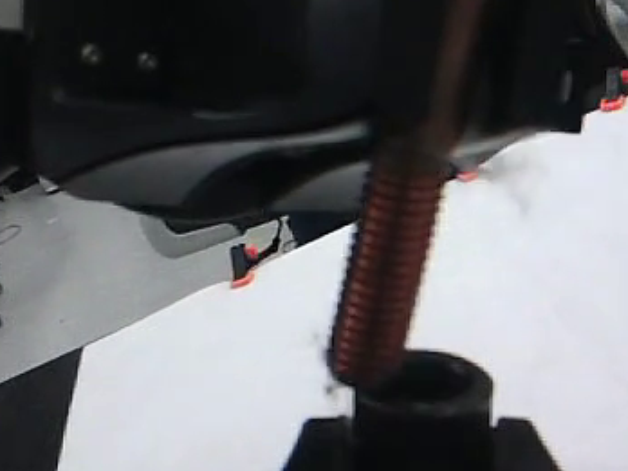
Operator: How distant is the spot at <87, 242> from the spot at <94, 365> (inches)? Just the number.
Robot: 111.3
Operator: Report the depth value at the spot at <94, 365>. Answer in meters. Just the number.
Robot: 0.676
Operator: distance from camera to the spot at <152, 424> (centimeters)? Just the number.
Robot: 56.0
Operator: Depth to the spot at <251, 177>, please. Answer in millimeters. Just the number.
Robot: 142
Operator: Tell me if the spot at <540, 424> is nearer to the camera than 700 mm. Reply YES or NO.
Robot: YES
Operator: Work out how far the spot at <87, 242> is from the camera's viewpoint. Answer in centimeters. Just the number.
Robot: 342.2
